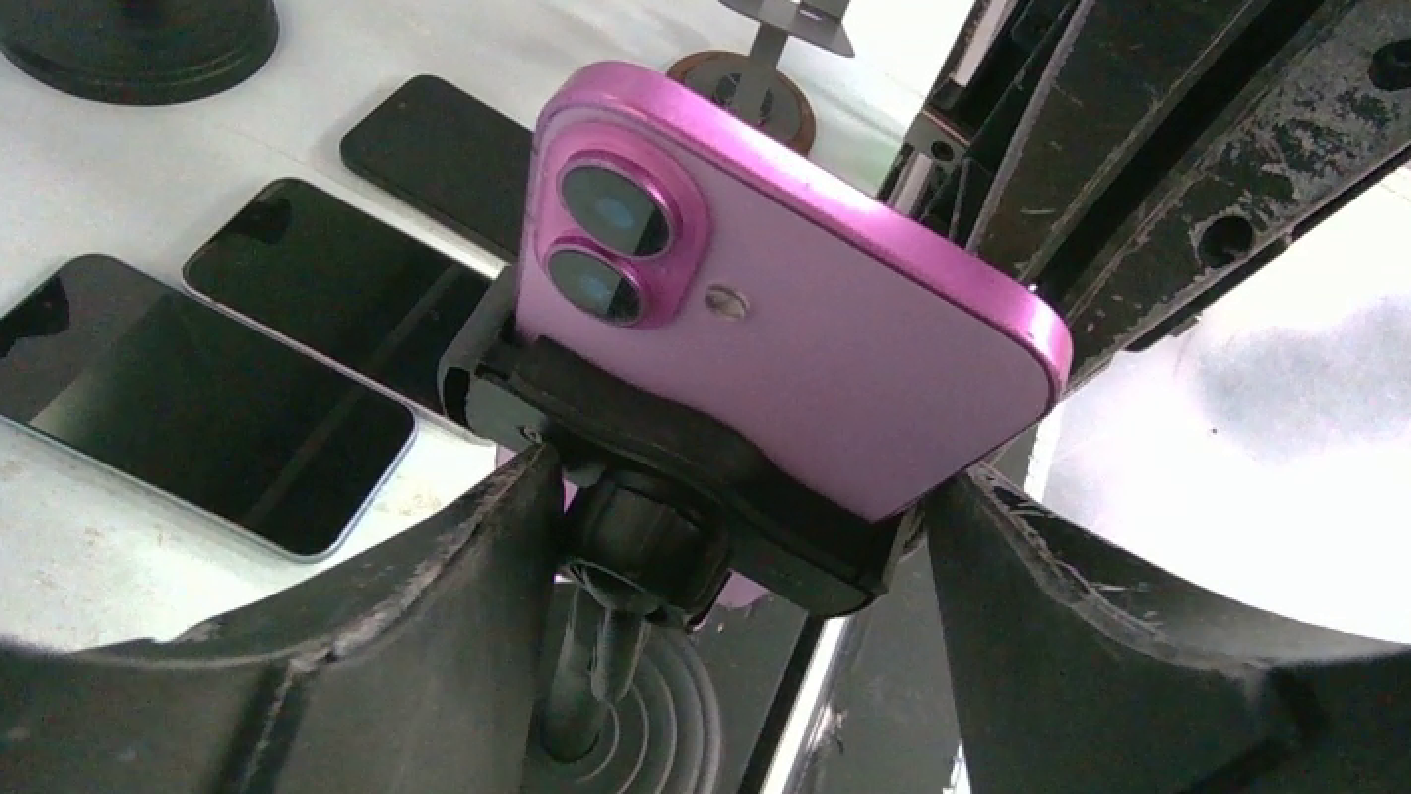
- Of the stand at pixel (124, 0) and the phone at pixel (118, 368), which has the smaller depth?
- the phone
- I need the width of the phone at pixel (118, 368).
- 0.071 m
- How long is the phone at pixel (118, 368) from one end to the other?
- 0.148 m
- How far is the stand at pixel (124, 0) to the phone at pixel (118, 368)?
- 0.190 m
